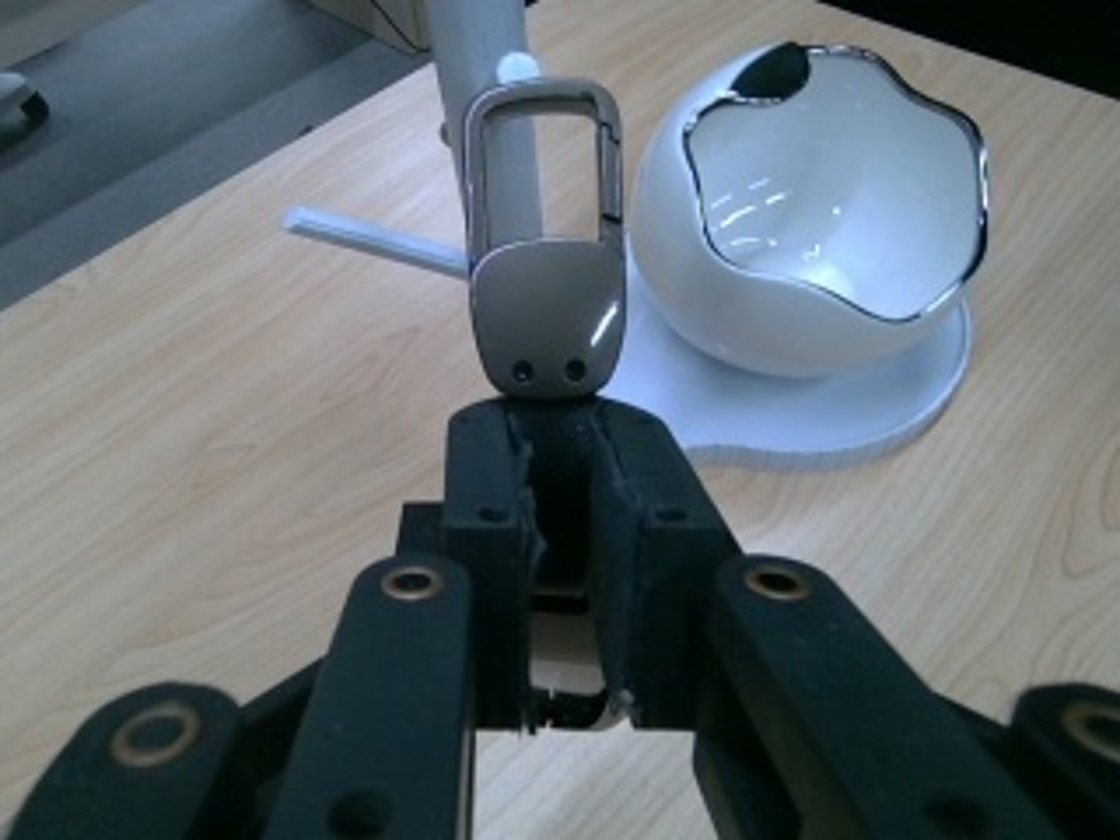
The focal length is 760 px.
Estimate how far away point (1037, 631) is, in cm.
26.5
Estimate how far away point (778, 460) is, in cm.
30.7
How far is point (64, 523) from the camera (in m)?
0.339
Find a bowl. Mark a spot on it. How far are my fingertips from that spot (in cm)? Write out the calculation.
Where the fingertips would meet: pixel (537, 470), depth ≈ 11.4 cm
Bowl: pixel (810, 232), depth ≈ 34.2 cm
Ahead = object depth − fingertip depth = 34.2 − 11.4 = 22.8 cm
Right of the fingertips ≈ 14.3 cm
Down from the fingertips ≈ -9.2 cm
Straight-line distance = √(ahead² + right² + down²) = √(22.8² + 14.3² + (-9.2)²) = 28.4 cm
